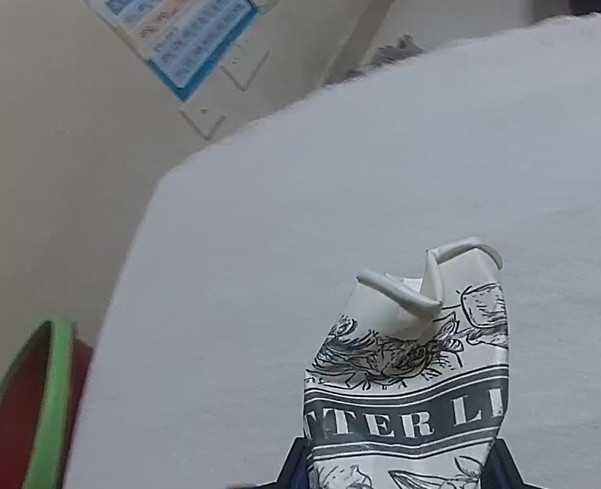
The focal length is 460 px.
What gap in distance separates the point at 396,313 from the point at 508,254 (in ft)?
0.45

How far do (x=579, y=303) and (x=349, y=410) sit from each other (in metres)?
0.14

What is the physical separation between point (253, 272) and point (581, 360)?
0.736 feet

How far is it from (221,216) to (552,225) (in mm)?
272

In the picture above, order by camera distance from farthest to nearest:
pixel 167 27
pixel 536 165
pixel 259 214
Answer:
pixel 167 27, pixel 259 214, pixel 536 165

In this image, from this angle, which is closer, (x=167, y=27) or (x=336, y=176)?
(x=336, y=176)

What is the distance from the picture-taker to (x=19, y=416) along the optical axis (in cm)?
49.5

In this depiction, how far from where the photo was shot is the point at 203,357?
30.6cm

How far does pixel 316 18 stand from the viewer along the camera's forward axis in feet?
4.30

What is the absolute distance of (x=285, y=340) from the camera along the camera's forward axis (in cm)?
26.9

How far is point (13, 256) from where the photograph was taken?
0.62 meters

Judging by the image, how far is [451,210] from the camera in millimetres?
255

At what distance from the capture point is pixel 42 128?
66.8cm

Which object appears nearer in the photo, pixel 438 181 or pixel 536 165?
pixel 536 165

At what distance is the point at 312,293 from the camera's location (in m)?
0.28

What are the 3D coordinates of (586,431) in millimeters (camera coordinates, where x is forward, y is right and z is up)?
(145, 113, -72)

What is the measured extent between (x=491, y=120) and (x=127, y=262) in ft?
1.24

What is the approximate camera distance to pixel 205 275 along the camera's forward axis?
361 millimetres

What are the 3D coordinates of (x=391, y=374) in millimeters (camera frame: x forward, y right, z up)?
(103, 21, -30)

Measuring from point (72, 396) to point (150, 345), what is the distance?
0.10m

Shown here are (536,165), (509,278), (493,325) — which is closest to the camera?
(493,325)

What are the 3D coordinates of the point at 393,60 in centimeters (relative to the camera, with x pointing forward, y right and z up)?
(124.4, 24.1, 54.5)

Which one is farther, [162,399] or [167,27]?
[167,27]
